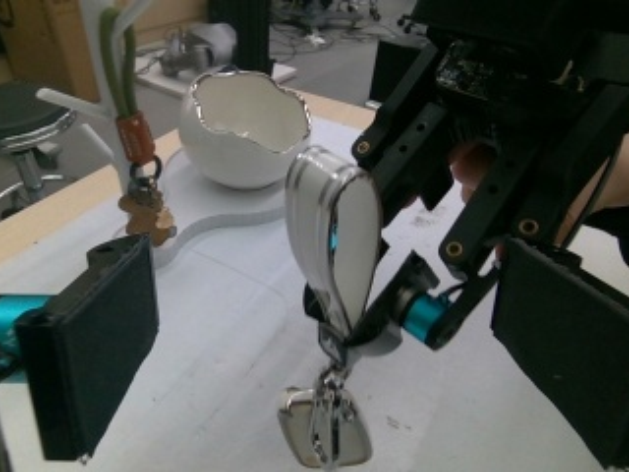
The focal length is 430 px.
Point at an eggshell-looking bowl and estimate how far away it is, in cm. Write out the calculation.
Location: (244, 117)
Endpoints: (179, 129), (309, 129)
Size in pixels = 309 - 179 = 130 px
Real size: about 13.1 cm
Distance = focal length * real size / size in pixels = 430 * 13.1 / 130 = 43.3 cm
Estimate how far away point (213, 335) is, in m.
0.32
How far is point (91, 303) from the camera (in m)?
0.07
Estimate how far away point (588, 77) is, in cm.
13.0
